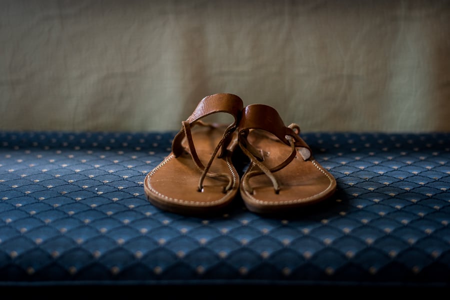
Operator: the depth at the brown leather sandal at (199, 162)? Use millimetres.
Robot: 614 mm
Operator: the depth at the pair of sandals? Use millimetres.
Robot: 631 mm
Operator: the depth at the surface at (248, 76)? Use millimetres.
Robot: 826 mm
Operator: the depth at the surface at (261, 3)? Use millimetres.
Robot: 802 mm
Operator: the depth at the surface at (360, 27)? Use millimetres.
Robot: 801 mm
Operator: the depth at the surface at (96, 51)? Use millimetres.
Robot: 822 mm
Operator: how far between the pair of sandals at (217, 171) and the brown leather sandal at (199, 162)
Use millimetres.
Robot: 27 mm
